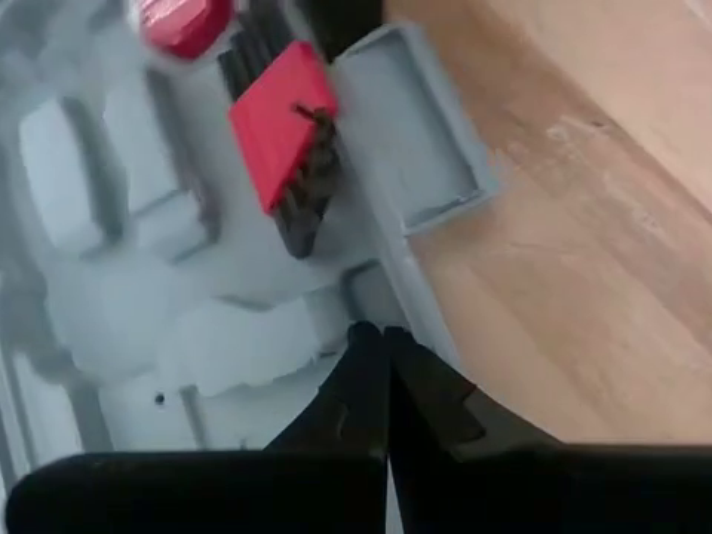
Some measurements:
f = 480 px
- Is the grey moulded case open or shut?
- Open
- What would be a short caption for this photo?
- Gripper over a grey tool case on wood
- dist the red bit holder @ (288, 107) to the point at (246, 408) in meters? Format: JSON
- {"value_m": 0.079}
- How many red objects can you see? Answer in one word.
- Two
